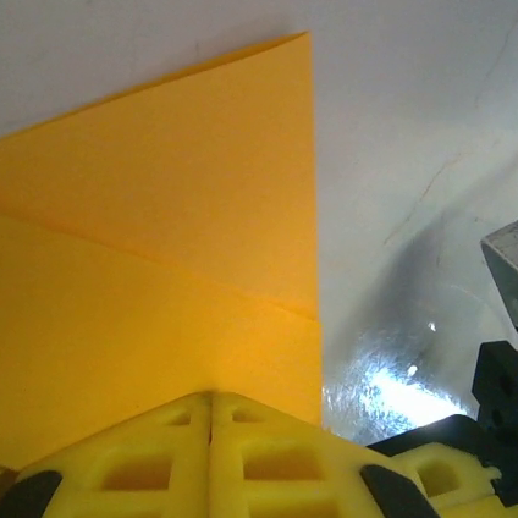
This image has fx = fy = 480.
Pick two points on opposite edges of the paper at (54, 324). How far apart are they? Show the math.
Physical span: about 3.2 cm
Edges: (13, 467), (80, 240)
Span in pixels = sqrt((80 - 13)^2 + (467 - 240)^2) = 237 px
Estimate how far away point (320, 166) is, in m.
0.094
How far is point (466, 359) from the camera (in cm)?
22.4
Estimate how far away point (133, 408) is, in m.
0.077
